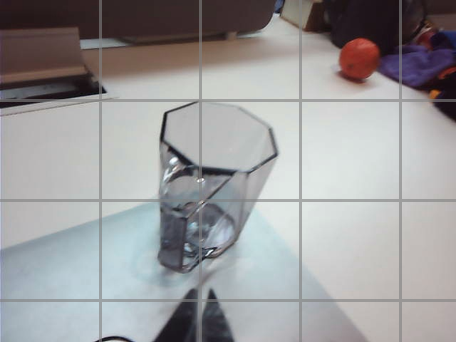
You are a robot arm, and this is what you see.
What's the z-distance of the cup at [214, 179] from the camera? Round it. Approximately 19 centimetres.
